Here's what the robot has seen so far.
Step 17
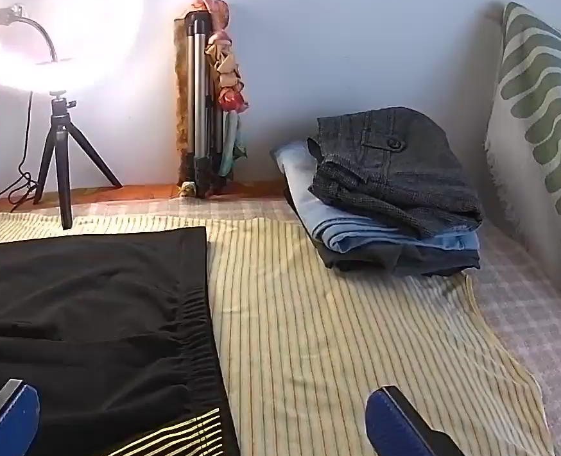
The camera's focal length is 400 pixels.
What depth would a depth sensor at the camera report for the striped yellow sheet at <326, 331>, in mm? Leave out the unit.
390
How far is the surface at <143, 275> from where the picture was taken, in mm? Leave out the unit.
430
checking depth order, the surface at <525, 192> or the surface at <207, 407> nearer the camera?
surface at <207, 407>
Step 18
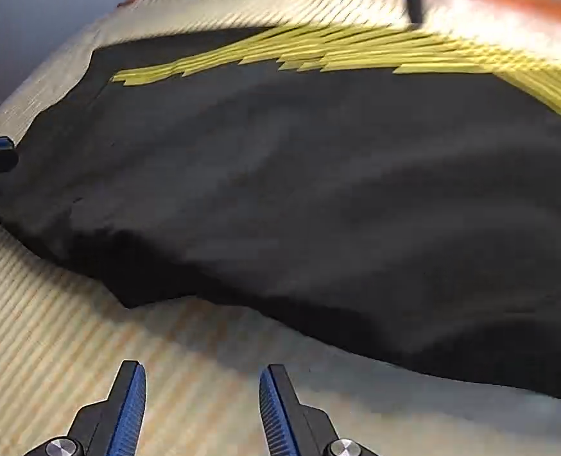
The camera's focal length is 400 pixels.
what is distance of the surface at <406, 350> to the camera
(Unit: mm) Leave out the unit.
119
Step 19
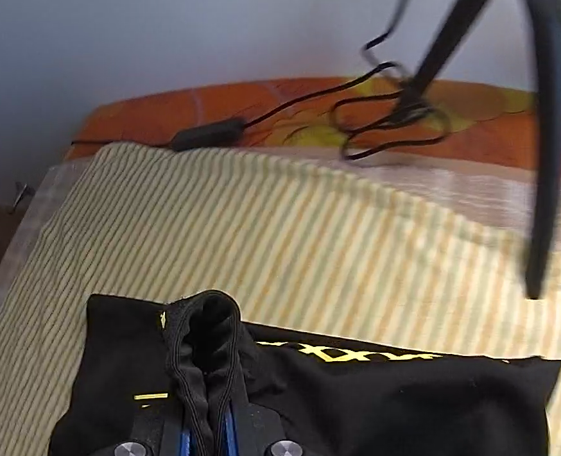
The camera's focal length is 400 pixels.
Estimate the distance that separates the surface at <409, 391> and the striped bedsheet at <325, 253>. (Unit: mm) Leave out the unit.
93
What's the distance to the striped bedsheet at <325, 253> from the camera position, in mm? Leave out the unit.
228
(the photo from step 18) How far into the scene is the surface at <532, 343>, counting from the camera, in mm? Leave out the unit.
110
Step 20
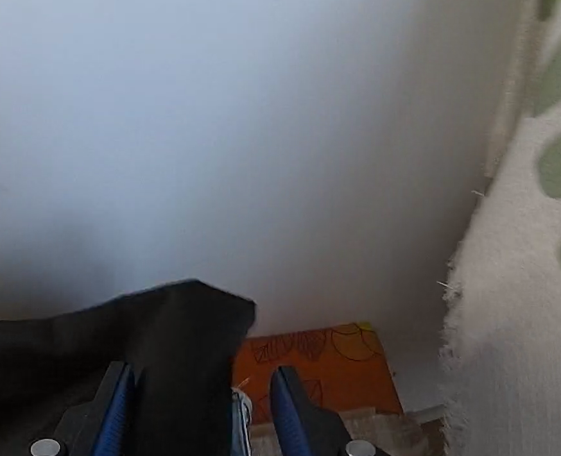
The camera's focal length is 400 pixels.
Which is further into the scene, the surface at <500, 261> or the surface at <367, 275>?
surface at <367, 275>
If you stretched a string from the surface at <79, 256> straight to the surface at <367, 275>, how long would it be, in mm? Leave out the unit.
195
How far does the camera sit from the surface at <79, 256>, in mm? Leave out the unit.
215
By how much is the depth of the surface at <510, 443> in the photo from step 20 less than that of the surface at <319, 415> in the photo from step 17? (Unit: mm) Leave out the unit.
138
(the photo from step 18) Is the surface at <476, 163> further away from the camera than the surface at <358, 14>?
no
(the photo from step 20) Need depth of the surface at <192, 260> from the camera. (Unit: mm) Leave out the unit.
237
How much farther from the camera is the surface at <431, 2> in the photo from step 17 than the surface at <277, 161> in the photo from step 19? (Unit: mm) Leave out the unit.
348
